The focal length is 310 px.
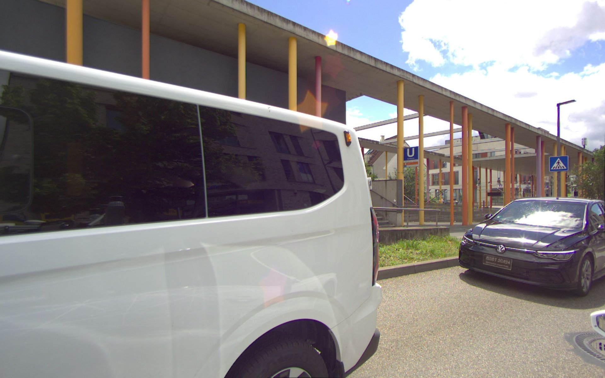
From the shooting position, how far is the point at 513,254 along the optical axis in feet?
16.2

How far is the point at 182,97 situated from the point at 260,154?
0.46 metres

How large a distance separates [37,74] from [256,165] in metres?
0.96

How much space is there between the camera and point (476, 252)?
17.0 feet

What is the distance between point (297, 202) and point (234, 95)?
64 cm

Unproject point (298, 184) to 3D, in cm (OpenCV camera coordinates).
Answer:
(-4, -4, 176)

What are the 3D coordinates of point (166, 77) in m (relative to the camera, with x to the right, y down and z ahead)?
(-0.58, -0.46, 1.31)

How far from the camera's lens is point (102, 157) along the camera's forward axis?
122 centimetres

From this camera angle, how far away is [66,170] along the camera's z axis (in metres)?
1.09

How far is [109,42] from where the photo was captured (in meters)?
1.18

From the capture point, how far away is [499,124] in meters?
21.6

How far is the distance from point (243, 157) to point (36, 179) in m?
0.81

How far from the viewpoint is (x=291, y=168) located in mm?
1811

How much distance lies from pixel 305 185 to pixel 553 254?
16.2ft

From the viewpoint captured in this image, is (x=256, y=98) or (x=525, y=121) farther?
(x=525, y=121)

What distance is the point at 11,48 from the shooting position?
1.08 meters

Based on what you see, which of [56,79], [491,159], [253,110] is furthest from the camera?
[491,159]

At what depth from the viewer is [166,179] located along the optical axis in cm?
132

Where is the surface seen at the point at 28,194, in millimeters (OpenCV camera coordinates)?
(-931, 12, 1046)

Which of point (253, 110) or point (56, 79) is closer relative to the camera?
point (56, 79)

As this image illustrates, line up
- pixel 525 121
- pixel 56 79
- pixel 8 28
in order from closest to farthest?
1. pixel 8 28
2. pixel 56 79
3. pixel 525 121

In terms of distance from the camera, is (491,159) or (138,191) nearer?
(138,191)

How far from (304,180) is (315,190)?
10cm
